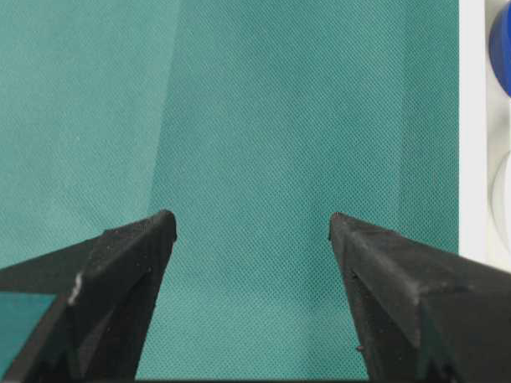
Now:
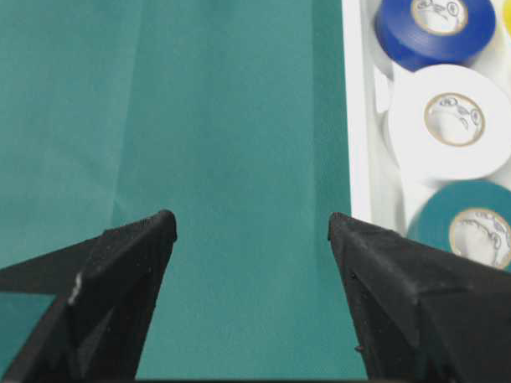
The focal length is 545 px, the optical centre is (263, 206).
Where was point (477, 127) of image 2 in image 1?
out of view
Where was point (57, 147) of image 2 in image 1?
[64, 202]
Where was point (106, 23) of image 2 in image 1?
[132, 27]
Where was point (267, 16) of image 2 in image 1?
[347, 24]
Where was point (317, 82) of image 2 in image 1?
[409, 125]
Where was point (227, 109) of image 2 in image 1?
[288, 158]
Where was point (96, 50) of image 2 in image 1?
[118, 66]
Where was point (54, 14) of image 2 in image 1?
[63, 10]
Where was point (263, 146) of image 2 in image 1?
[333, 213]
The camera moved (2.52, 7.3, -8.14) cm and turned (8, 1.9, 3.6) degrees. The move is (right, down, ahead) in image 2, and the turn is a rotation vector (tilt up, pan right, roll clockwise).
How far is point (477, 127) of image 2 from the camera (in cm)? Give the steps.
Match in image 1: out of view, so can't triangulate
Depth ≈ 32.5 cm
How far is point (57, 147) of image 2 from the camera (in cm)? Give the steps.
Match in image 1: (64, 202)
Lens distortion: small
Without the rotation = (64, 202) rotated by (-8, -1.9, -3.6) degrees = (44, 292)
Shift in y = 292 - 147 = 145 px
Pixels from centre = 292 - 206 = 86 px
Depth = (focal length · move down - pixels from centre · move ahead) / shift = (545 · 7.3 - 86 · (-8.14)) / 145 = (3978.5 - (-700.04)) / 145 = 4678.54 / 145 = 32.3 cm
